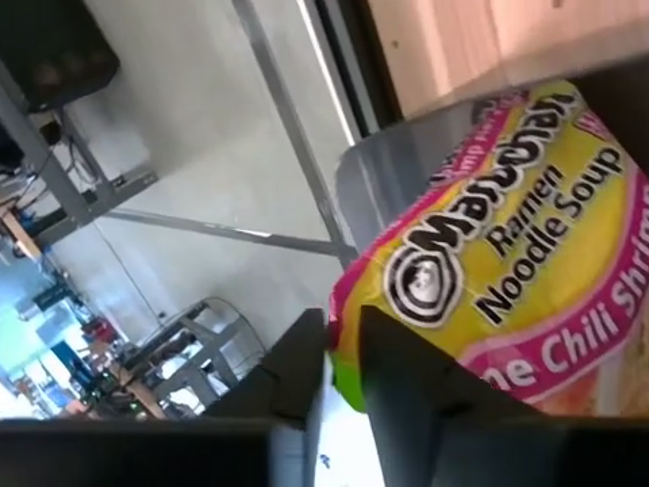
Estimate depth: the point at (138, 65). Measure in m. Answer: About 2.05 m.
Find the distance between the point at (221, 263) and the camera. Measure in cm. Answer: 274 cm, roughly.
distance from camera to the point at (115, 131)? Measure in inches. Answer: I'd say 103 in.
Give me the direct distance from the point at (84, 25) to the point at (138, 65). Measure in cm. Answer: About 32 cm apart.
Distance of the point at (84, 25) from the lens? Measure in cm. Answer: Estimated at 202 cm.
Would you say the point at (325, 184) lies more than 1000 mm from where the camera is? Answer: yes
